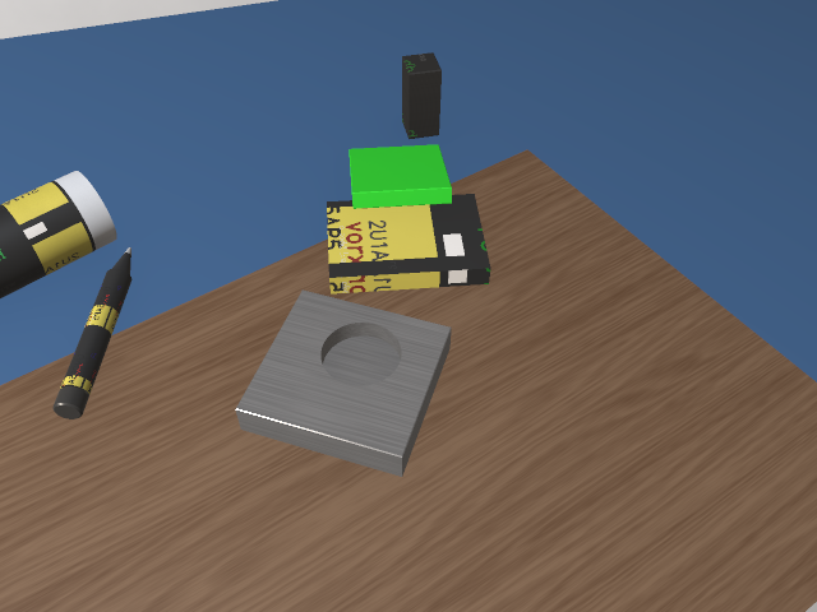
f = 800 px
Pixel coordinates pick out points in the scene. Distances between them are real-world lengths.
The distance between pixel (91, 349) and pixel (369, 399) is 161 millimetres.
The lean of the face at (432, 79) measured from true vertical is 0 deg.
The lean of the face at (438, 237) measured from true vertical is 90 deg.
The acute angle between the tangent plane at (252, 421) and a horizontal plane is 89 deg.
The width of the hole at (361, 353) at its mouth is 44 millimetres.
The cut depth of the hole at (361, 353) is 12 millimetres.
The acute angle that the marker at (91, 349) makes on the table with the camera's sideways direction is 88 deg.
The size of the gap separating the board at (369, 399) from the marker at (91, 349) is 85 millimetres.
